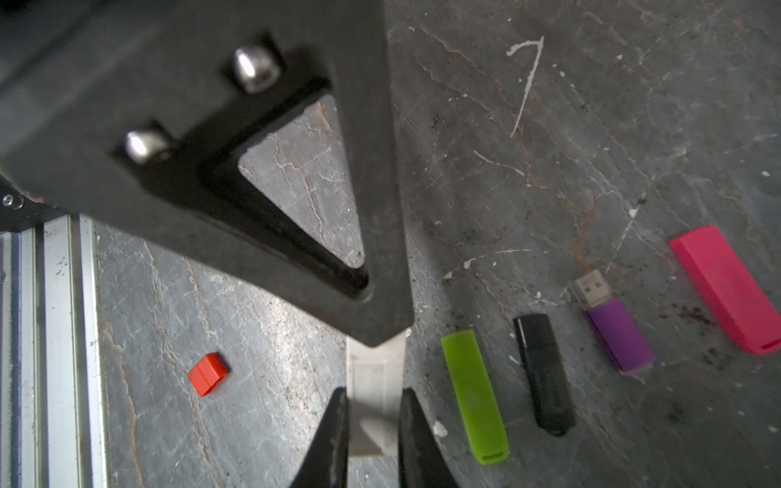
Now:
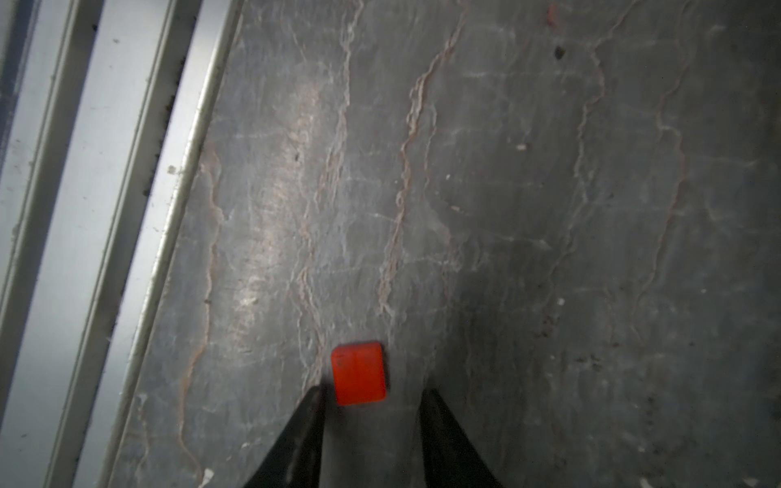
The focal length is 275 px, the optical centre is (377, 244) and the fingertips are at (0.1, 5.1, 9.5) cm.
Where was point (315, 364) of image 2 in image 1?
[191, 388]
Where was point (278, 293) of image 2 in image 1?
[159, 364]
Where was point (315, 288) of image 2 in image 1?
[174, 349]
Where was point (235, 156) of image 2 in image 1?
[116, 316]
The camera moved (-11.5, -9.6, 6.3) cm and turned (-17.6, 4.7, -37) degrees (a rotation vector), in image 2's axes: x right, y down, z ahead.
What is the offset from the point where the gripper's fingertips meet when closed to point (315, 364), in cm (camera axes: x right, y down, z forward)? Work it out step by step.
In image 1: (191, 388)
Lens distortion: small
With the camera's turn undone = (191, 388) rotated by (17.6, -4.7, 37) degrees = (140, 158)
Disparity in y = 158 - 364 = -206 px
Pixels from centre = 158 - 244 = -86 px
Depth = (focal length · move down - pixels from centre · move ahead) / disparity = (275 · (-9.6) - (-86) · 6.3) / (-206) = (-2640 - (-541.8)) / (-206) = -2098.2 / (-206) = 10.2 cm
Right of the camera ≈ -2.3 cm
Down from the camera ≈ 4.2 cm
Offset = (right, down, depth) - fingertips = (-2.3, 4.2, 10.2) - (0.1, 5.1, 9.5) = (-2.4, -0.9, 0.7) cm
If I closed now, would that point be between the fingertips? maybe
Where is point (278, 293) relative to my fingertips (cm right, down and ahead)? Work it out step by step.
In image 1: (159, 364)
Lens distortion: small
With the camera's turn undone = (159, 364) rotated by (17.6, -4.7, 37) degrees = (118, 115)
Disparity in y = 115 - 293 = -178 px
Pixels from centre = 115 - 244 = -129 px
Depth = (focal length · move down - pixels from centre · move ahead) / disparity = (275 · (-9.6) - (-129) · 6.3) / (-178) = (-2640 - (-812.7)) / (-178) = -1827.3 / (-178) = 10.3 cm
Right of the camera = (x - centre x) · depth / focal length = (278 - 377) · 10.3 / 275 = -3.7 cm
Down from the camera = (y - centre y) · depth / focal length = (293 - 244) · 10.3 / 275 = 1.8 cm
Offset = (right, down, depth) - fingertips = (-3.7, 1.8, 10.3) - (0.1, 5.1, 9.5) = (-3.8, -3.3, 0.8) cm
If I closed now, would that point be between the fingertips? no
